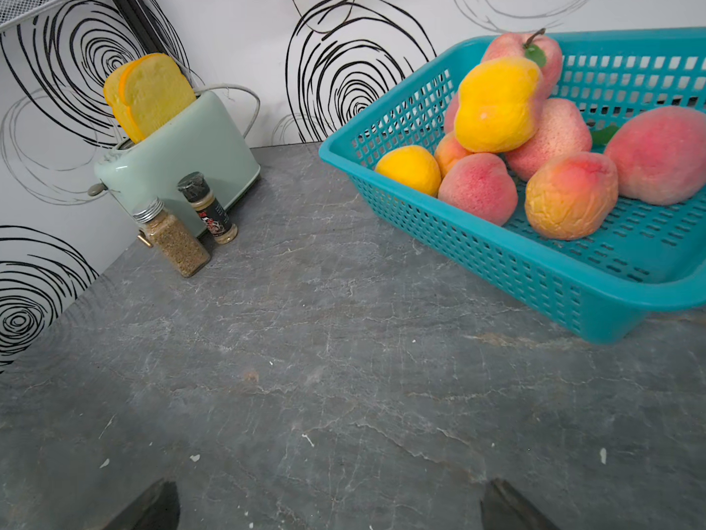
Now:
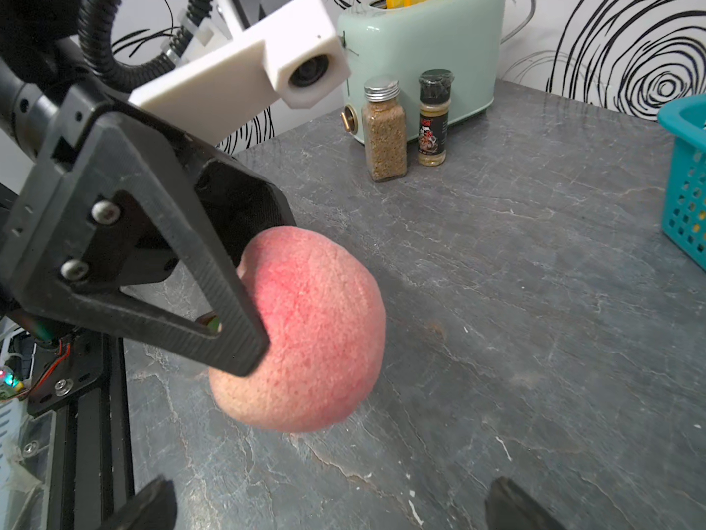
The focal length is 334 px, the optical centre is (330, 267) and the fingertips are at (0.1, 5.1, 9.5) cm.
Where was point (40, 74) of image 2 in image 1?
out of view
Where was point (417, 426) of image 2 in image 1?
[247, 466]
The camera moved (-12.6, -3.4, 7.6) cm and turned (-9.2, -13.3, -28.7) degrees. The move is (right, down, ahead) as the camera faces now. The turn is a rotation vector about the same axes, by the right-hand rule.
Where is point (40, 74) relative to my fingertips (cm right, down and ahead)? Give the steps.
Match in image 1: out of view, so can't triangulate
Estimated depth ≈ 14.3 cm
Right of the camera ≈ -12.5 cm
Down from the camera ≈ -7.8 cm
Offset = (right, down, depth) − fingertips = (-12.5, -7.8, 14.3) − (0.1, 5.1, 9.5) = (-12.6, -12.9, 4.8) cm
Would closing now pinch that exact spot? no
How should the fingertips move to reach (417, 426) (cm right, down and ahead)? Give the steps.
Match in image 1: (247, 466)
Lens distortion: small
Corrected for the turn = (247, 466) rotated by (9.2, 13.3, 28.7) degrees = (264, 355)
Disparity in x = 264 − 417 = -153 px
Pixels from centre = 264 − 330 = -66 px
Depth = (focal length × move right − pixels from centre × move ahead) ÷ disparity = (334 × (-12.6) − (-66) × 7.6) ÷ (-153) = (-4208.4 − (-501.6)) ÷ (-153) = -3706.8 ÷ (-153) = 24.2 cm
Right of the camera ≈ 6.3 cm
Down from the camera ≈ 10.7 cm
Offset = (right, down, depth) − fingertips = (6.3, 10.7, 24.2) − (0.1, 5.1, 9.5) = (6.2, 5.6, 14.7) cm
Would closing now pinch that exact spot? no
